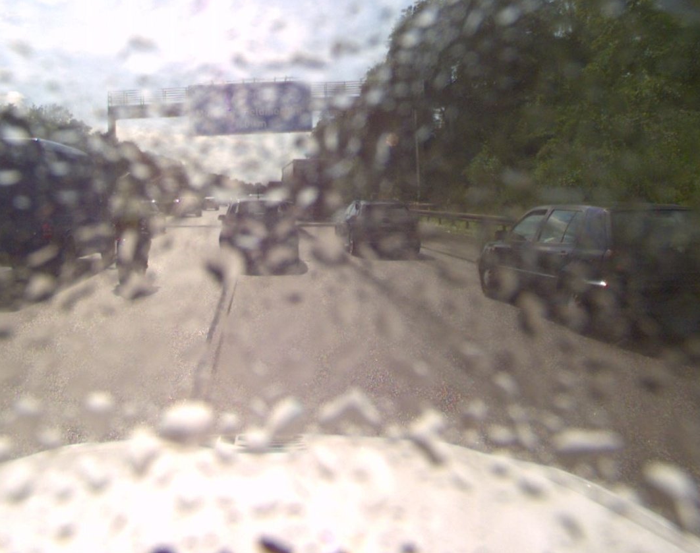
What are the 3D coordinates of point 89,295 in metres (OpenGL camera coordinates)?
(-4.17, -0.33, -9.72)

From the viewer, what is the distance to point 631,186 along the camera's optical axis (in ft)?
71.8

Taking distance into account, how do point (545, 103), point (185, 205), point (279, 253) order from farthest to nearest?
point (185, 205) → point (545, 103) → point (279, 253)

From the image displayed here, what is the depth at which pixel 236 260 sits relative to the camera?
44.5ft

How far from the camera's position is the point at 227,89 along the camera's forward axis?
39702 millimetres

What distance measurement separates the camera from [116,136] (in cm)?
3943

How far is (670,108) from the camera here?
24682 millimetres

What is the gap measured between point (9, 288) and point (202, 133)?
31.2 metres

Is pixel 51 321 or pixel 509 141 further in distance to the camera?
pixel 509 141

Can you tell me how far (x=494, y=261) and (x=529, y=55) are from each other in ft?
145

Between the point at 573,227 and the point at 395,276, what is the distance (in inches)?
186

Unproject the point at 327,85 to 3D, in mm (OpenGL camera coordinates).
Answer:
(-1696, 12447, -41388)

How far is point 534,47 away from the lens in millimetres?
45725

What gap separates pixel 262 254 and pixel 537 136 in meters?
23.3

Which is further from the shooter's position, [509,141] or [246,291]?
[509,141]

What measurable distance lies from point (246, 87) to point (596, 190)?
23.7 m

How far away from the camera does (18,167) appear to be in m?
10.1

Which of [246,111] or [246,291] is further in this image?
[246,111]

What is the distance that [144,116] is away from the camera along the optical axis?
129ft

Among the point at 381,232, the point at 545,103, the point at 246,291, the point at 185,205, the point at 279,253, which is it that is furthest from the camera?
the point at 185,205

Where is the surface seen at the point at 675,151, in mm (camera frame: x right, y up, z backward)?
(10118, 4063, -22144)

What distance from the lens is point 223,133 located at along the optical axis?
40.0 metres

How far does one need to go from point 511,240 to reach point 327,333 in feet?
10.7
